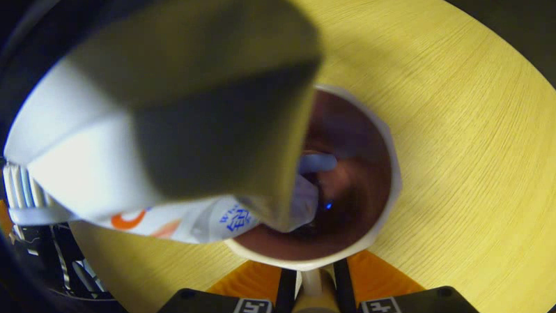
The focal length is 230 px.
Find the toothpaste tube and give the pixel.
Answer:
[180,119]

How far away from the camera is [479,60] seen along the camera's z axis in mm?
183

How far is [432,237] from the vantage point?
0.496ft

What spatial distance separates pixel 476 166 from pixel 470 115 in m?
0.065

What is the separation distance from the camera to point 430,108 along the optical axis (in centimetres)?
18.4

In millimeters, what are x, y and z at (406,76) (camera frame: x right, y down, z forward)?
(136, -98, 200)

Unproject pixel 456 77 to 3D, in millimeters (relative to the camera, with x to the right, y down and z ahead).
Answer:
(205, -104, 186)

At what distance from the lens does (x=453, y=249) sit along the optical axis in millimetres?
141

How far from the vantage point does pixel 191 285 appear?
0.601 ft

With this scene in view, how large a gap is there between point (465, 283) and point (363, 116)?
0.217 meters

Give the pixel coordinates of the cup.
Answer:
(386, 166)

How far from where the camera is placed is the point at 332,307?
2.80 inches

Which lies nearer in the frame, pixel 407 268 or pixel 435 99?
pixel 407 268

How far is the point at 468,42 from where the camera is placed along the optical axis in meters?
0.193

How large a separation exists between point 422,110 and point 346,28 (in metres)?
0.157

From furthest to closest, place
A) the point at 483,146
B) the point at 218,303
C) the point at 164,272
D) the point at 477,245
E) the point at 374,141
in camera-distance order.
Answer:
the point at 164,272
the point at 483,146
the point at 477,245
the point at 374,141
the point at 218,303

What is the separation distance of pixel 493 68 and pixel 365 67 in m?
0.200

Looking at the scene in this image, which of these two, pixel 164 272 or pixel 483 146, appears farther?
pixel 164 272

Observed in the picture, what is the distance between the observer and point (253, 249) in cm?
8.1
